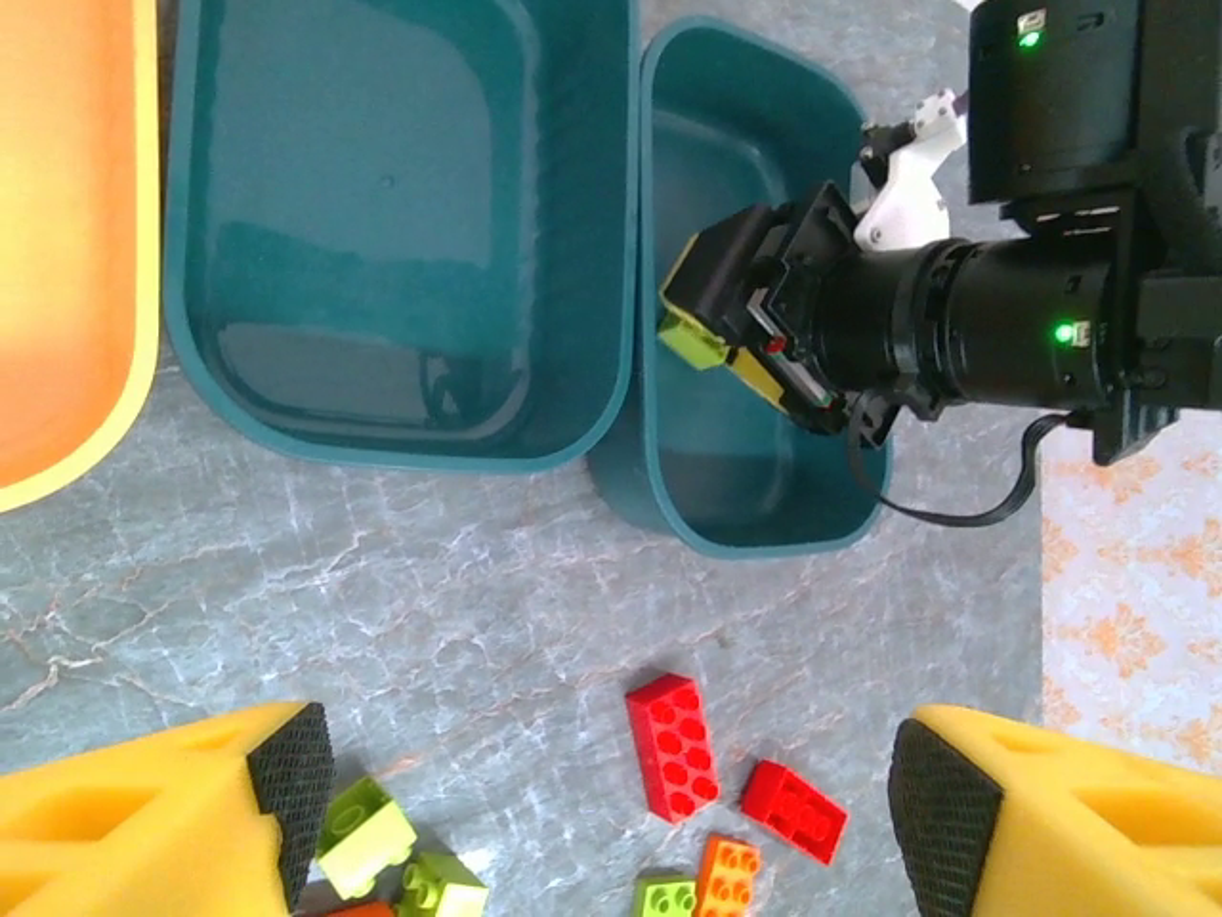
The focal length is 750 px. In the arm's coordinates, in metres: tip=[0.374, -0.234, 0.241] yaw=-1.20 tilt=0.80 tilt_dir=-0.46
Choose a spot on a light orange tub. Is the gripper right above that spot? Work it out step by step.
Light orange tub: pixel (79, 58)
Where the gripper would land: (246, 584)
Gap right in the picture ~ -0.055 m
Gap up in the picture ~ 0.181 m
Picture right, in the arm's axes = (cos(yaw), sin(yaw)) = (cos(-1.20), sin(-1.20)) = (0.362, -0.932)
Picture up, in the arm's axes = (-sin(yaw), cos(yaw)) = (0.932, 0.362)
Move = gap right * picture right + gap up * picture up = -0.055 * (0.362, -0.932) + 0.181 * (0.932, 0.362) = (0.149, 0.117) m
Target = tip + move = (0.374, -0.234) + (0.149, 0.117) = (0.523, -0.117) m
Length of the move = sqrt(0.149**2 + 0.117**2) = 0.189 m
Lined up (within 0.02 m)? 0.189 >= 0.02, so no
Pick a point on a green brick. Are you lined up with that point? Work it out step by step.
Green brick: pixel (367, 839)
Where the gripper would land: (246, 584)
Gap right in the picture ~ 0.035 m
Gap up in the picture ~ -0.092 m
Picture right, in the arm's axes = (cos(yaw), sin(yaw)) = (cos(-1.20), sin(-1.20)) = (0.362, -0.932)
Picture up, in the arm's axes = (-sin(yaw), cos(yaw)) = (0.932, 0.362)
Move = gap right * picture right + gap up * picture up = 0.035 * (0.362, -0.932) + (-0.092) * (0.932, 0.362) = (-0.073, -0.066) m
Target = tip + move = (0.374, -0.234) + (-0.073, -0.066) = (0.301, -0.300) m
Length of the move = sqrt((-0.073)**2 + (-0.066)**2) = 0.098 m
Lined up (within 0.02 m)? 0.098 >= 0.02, so no
